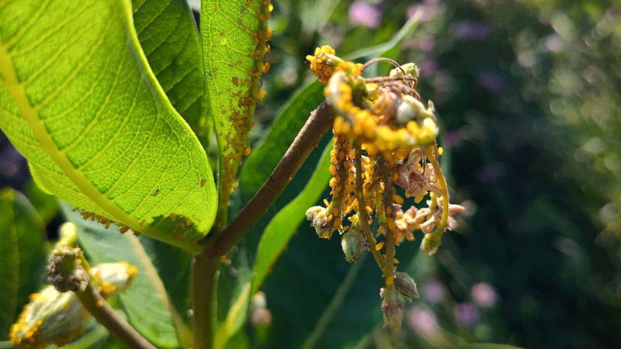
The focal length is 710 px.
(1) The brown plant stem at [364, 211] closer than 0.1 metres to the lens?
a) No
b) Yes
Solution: a
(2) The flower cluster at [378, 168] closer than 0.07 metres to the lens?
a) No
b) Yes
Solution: a
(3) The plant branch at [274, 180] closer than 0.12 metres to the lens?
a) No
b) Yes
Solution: a
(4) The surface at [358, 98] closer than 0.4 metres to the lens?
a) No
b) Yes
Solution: b
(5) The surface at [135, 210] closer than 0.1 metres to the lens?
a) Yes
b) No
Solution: b
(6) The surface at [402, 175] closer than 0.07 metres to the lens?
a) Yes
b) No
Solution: b
